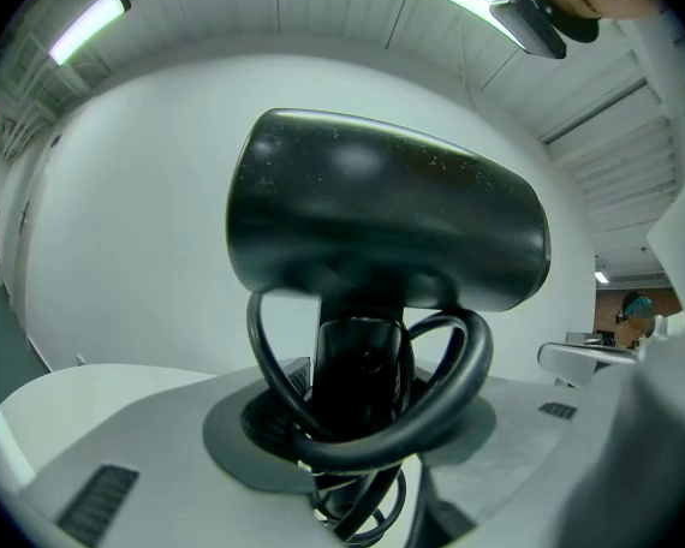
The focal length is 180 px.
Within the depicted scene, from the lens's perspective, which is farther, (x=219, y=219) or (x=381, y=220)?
(x=219, y=219)

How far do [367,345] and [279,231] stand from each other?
7.0 centimetres

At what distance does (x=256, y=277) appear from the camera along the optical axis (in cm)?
8.1

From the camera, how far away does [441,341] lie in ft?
1.846

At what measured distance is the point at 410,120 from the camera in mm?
623

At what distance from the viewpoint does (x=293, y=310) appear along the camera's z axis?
521 millimetres

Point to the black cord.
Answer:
(453, 385)

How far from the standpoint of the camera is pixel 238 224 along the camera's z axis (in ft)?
0.209

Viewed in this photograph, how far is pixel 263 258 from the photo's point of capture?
73mm

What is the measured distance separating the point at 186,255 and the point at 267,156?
2.119 feet

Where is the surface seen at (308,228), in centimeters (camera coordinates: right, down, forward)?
(-1.3, -1.6, 6.4)

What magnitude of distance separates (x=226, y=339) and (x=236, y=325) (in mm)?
59

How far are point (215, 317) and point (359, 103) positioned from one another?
98.4 centimetres

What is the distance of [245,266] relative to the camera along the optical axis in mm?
76

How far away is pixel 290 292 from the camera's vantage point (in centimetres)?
9.1

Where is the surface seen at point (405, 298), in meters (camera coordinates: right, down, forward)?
(0.032, 0.013, 0.088)

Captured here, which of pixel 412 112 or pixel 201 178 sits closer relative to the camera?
pixel 201 178
